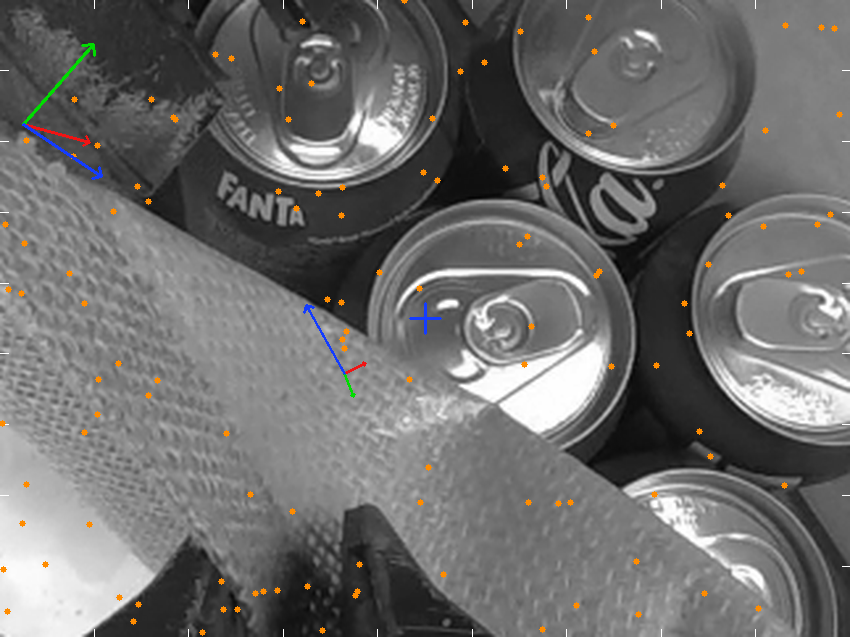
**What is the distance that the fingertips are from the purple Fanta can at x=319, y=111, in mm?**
102 millimetres

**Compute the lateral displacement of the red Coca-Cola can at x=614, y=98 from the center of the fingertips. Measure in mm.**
66 millimetres right

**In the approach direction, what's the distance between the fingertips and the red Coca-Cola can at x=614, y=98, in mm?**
108 millimetres

